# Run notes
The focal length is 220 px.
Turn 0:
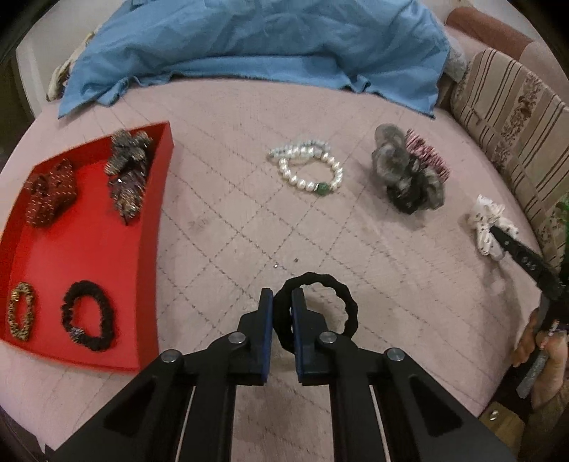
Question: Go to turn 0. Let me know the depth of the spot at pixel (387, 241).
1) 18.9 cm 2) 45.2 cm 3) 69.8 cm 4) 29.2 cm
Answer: 1) 18.9 cm

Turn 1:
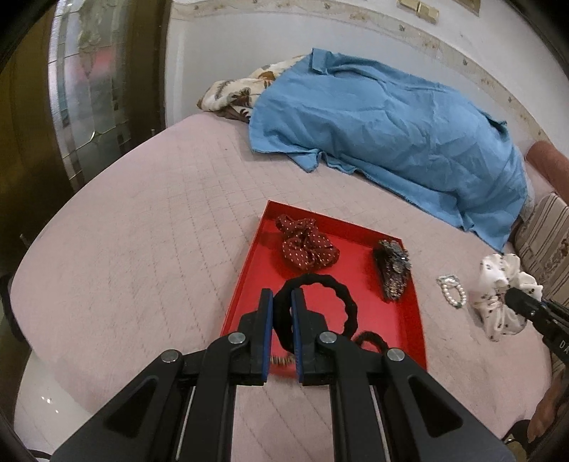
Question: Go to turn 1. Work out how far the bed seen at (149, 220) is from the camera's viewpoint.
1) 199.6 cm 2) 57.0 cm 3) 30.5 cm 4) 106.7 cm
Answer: 3) 30.5 cm

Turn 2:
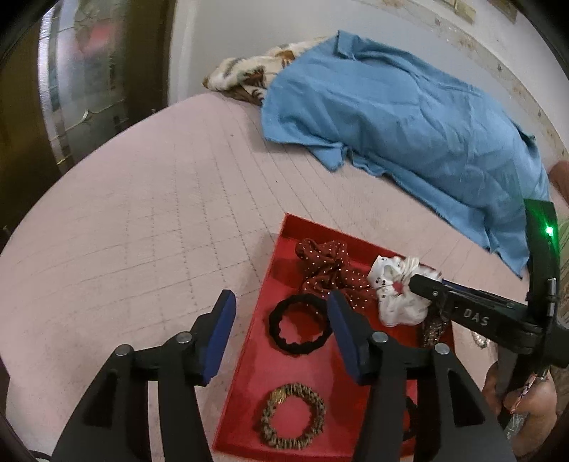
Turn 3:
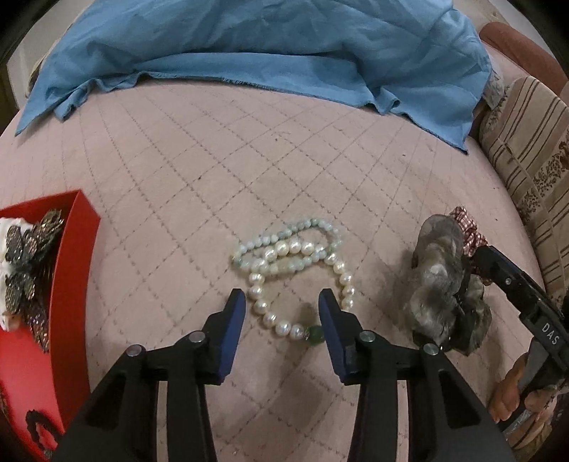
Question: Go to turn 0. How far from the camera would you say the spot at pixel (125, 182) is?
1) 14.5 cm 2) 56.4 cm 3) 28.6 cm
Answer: 1) 14.5 cm

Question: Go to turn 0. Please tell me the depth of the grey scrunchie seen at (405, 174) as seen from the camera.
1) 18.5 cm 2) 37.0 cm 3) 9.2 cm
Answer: 1) 18.5 cm

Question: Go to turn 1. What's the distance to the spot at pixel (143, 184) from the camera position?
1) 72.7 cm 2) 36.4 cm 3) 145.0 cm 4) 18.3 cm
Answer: 2) 36.4 cm

